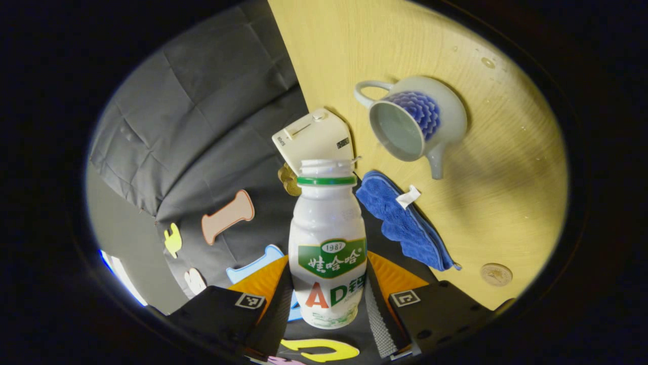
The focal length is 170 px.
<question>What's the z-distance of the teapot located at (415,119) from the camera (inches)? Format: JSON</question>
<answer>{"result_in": 3.5}</answer>
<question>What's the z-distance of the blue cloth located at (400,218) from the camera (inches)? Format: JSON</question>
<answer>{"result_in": 12.7}</answer>
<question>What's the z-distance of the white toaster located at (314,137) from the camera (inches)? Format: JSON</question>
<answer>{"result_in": 13.1}</answer>
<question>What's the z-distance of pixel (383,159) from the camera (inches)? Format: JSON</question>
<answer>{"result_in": 12.5}</answer>
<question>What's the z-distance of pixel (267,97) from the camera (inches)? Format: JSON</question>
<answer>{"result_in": 20.5}</answer>
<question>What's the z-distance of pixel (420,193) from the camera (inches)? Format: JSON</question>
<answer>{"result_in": 10.2}</answer>
